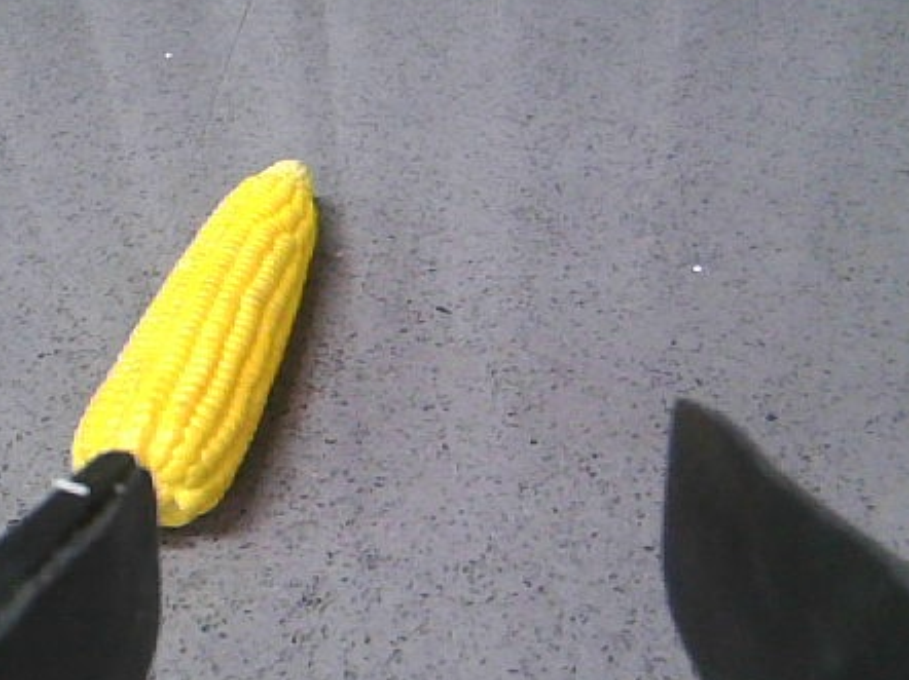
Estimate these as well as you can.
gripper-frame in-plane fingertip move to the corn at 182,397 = left 6.9 centimetres; down 8.2 centimetres
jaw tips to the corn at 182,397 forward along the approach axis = 17.2 centimetres
